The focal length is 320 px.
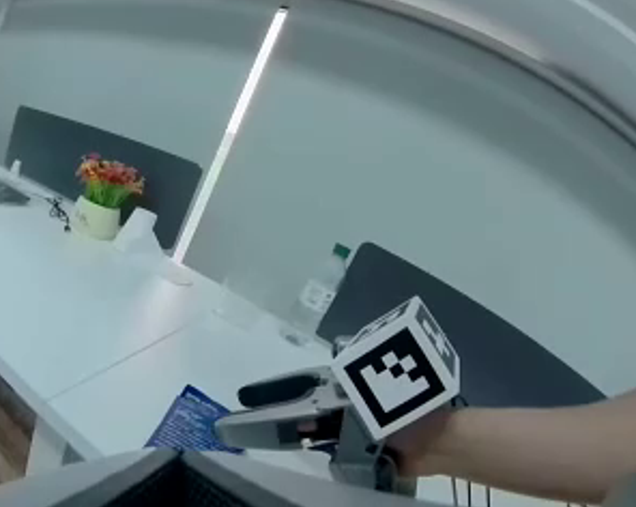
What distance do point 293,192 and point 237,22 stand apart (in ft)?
2.176

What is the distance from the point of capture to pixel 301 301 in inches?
25.83

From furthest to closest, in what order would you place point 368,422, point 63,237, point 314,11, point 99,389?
point 314,11, point 63,237, point 99,389, point 368,422

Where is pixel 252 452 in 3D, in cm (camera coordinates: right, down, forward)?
(-5.4, 20.4, 29.8)

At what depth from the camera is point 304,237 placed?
3.445ft

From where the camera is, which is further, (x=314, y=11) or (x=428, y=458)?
(x=314, y=11)

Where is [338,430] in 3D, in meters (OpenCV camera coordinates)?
(0.024, 0.140, 0.252)

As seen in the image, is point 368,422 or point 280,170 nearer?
point 368,422

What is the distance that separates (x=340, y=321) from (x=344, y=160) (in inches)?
20.55

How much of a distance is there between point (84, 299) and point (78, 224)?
36.1 centimetres

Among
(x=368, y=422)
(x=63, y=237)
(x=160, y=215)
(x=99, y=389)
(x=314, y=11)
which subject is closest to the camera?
(x=368, y=422)

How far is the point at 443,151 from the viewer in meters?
1.017

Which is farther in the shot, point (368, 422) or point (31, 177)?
point (31, 177)

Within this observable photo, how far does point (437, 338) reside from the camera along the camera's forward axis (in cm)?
24.8

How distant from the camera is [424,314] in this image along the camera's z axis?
25.8cm

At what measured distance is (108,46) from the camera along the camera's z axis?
1.092 meters

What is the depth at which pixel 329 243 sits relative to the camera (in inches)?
41.09

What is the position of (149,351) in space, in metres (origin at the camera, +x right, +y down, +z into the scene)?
(-0.201, 0.122, 0.351)

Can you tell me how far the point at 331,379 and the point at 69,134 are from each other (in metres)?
1.002

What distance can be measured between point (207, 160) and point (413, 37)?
30.84 inches

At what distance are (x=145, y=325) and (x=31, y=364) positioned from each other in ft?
0.644

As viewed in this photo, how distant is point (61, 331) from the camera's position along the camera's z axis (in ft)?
0.909

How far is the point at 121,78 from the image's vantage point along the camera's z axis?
108.7 cm
